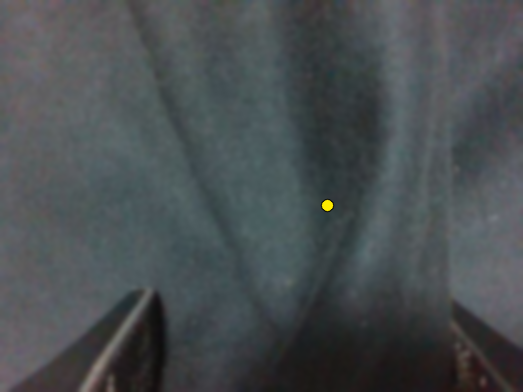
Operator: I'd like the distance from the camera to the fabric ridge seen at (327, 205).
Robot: ~10.3 centimetres.
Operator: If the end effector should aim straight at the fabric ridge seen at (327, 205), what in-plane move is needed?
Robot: 1.1 centimetres to the right and 3.3 centimetres up.
